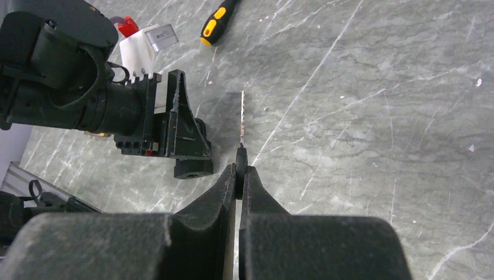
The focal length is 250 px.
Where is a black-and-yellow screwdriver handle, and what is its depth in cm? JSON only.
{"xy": [216, 23], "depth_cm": 38.8}
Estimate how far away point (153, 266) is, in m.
0.030
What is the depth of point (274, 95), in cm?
34.5
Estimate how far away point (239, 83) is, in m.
0.375
